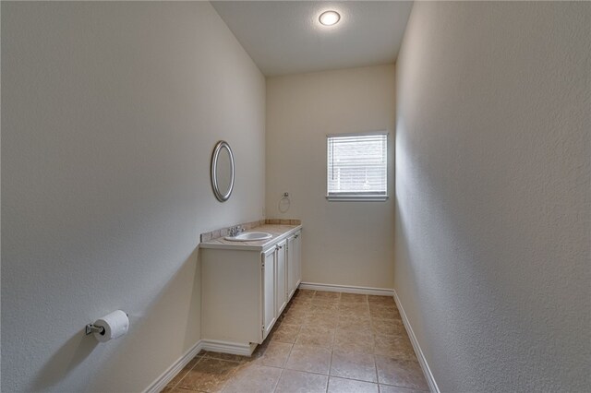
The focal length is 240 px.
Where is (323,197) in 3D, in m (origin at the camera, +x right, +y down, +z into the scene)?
(0.39, 0.02, 3.33)

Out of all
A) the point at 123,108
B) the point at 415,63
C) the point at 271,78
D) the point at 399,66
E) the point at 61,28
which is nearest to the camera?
the point at 61,28

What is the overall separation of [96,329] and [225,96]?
212 cm

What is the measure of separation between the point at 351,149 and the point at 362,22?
1401 millimetres

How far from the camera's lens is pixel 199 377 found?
5.62ft

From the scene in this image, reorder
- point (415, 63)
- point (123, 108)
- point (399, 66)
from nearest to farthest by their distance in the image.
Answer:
point (123, 108) → point (415, 63) → point (399, 66)

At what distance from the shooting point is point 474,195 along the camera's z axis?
1047mm

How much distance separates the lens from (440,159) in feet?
4.76

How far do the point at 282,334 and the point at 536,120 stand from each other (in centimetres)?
232

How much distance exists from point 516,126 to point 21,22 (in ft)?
6.00

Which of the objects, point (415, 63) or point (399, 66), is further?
point (399, 66)

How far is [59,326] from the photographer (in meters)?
1.05

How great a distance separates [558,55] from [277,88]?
3.25 meters

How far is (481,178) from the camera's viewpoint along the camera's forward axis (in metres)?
0.99

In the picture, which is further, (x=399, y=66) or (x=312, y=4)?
(x=399, y=66)

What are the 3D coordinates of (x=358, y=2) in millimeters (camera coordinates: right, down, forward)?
(566, -1739, 2170)

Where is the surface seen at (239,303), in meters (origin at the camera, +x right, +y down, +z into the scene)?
(-0.46, 0.88, 1.99)

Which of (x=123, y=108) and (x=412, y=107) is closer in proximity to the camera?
(x=123, y=108)

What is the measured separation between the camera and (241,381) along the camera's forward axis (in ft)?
5.50

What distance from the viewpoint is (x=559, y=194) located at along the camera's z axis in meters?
0.62

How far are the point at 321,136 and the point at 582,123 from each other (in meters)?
2.87

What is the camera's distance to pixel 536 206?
2.28ft

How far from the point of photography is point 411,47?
225 cm
